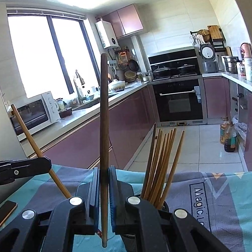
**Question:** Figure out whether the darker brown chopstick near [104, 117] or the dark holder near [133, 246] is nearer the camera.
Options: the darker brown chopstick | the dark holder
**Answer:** the darker brown chopstick

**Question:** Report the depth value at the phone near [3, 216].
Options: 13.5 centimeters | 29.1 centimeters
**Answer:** 29.1 centimeters

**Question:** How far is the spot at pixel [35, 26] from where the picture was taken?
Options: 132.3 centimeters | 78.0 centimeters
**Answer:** 132.3 centimeters

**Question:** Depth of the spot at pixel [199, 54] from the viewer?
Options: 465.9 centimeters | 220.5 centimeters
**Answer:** 220.5 centimeters

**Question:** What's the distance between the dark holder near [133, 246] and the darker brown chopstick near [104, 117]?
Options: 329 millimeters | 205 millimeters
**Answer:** 205 millimeters

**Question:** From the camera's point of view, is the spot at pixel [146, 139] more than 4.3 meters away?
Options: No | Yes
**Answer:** No

